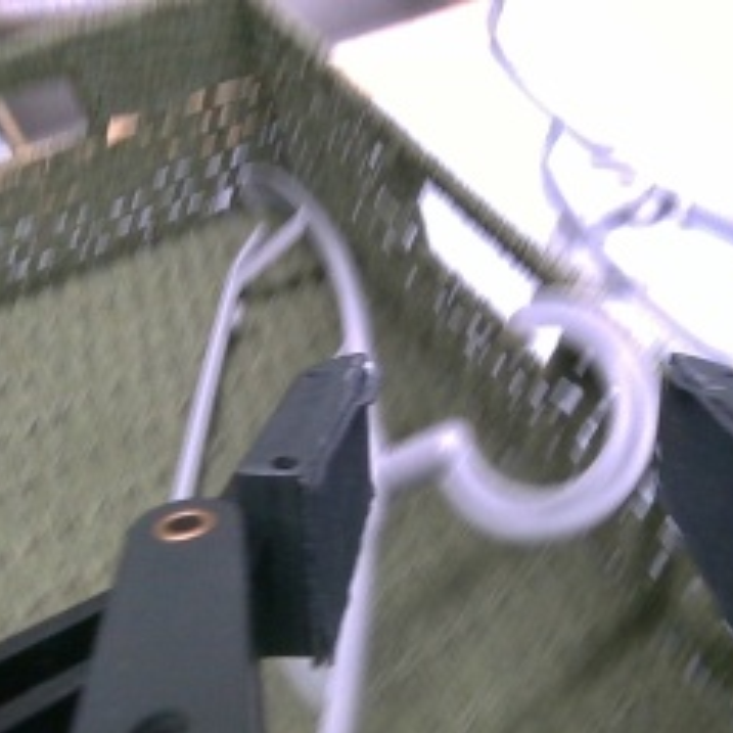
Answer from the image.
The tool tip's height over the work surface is 15.2 centimetres.
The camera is 24.5 centimetres above the work surface.
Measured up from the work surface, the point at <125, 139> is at 6.3 centimetres.
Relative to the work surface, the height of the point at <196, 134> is 5.3 centimetres.
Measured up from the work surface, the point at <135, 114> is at 7.2 centimetres.
